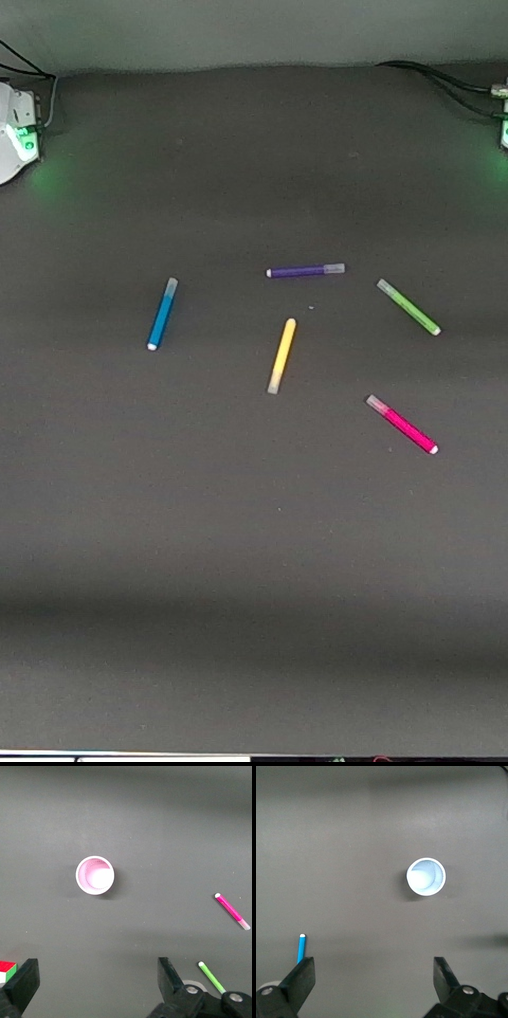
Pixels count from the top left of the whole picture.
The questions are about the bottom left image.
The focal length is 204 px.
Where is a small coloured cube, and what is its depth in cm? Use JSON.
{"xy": [0, 972], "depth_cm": 54.6}
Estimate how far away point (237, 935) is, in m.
0.565
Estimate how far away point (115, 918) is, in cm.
57.6
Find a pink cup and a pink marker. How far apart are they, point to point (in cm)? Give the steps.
Pink cup: pixel (95, 876), depth ≈ 56.2 cm
Pink marker: pixel (232, 911), depth ≈ 54.7 cm
Offset across the image ≈ 38.4 cm
Depth offset = 56.2 - 54.7 = 1.5 cm
Total distance = sqrt(offset across the image^2 + depth offset^2) = sqrt(38.4^2 + 1.5^2) = 38.4 cm
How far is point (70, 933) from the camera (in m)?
0.586
